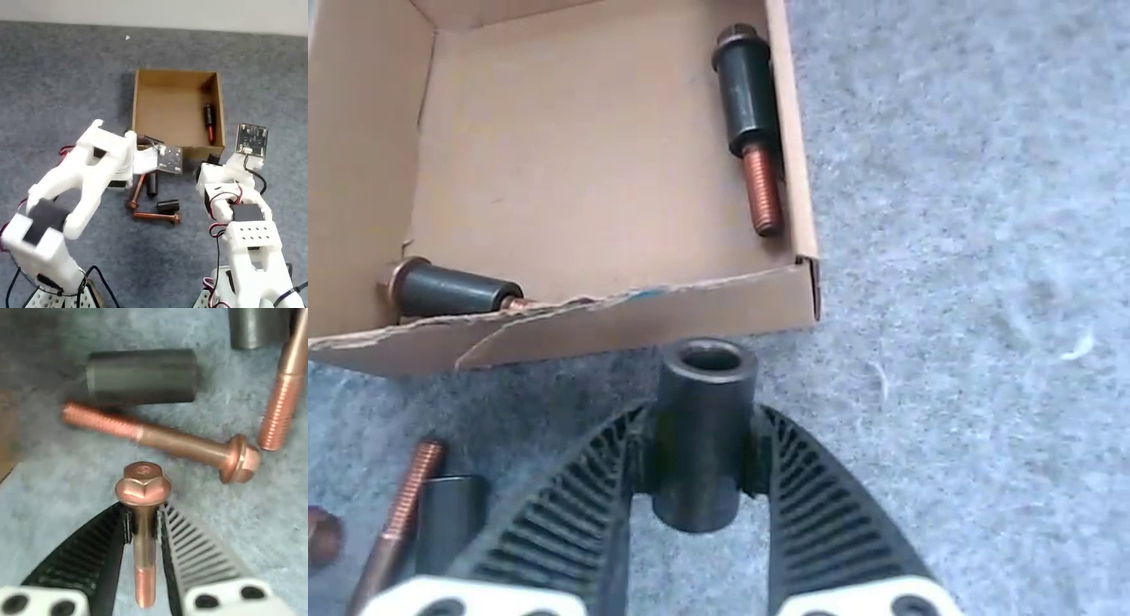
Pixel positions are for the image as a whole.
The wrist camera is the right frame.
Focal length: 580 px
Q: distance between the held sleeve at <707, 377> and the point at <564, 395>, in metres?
About 0.099 metres apart.

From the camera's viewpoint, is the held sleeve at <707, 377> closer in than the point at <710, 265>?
Yes.

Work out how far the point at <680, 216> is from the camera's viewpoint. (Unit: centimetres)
I'd say 19.9 centimetres.

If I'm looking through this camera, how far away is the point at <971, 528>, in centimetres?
Roughly 15.5 centimetres.

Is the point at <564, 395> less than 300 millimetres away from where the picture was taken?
Yes.

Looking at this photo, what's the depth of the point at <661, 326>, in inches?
Depth: 6.5 inches.

